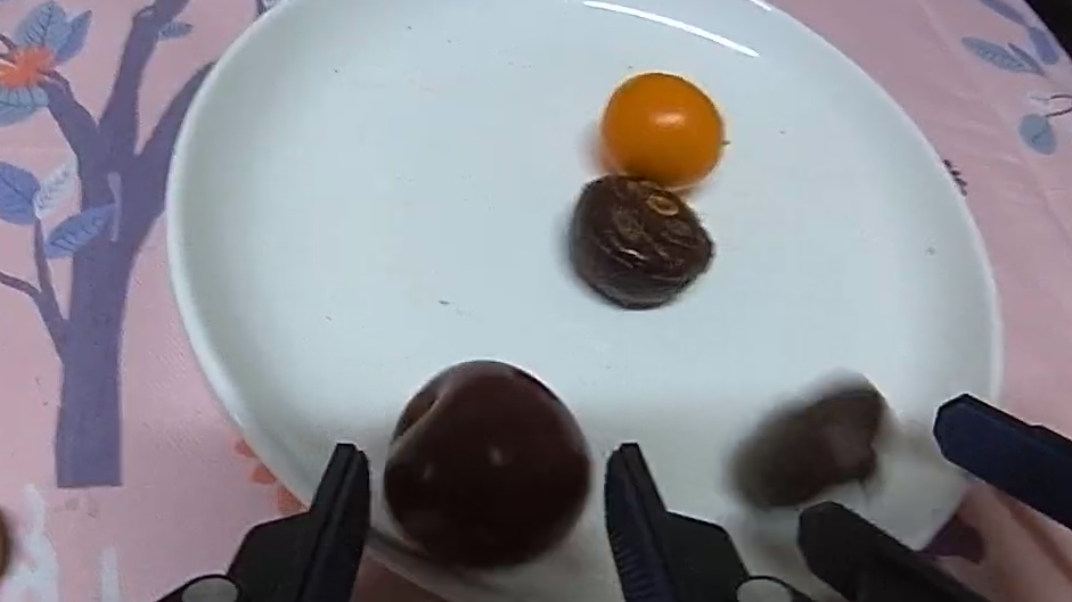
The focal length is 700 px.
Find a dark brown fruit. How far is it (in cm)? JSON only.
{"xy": [491, 460], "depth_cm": 11.1}
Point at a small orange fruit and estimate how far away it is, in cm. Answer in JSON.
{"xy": [662, 126], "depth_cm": 20.1}
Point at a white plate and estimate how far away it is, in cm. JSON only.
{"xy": [383, 162], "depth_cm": 21.7}
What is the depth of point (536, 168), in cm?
22.5
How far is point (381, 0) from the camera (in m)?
0.234
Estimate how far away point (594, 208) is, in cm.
18.6
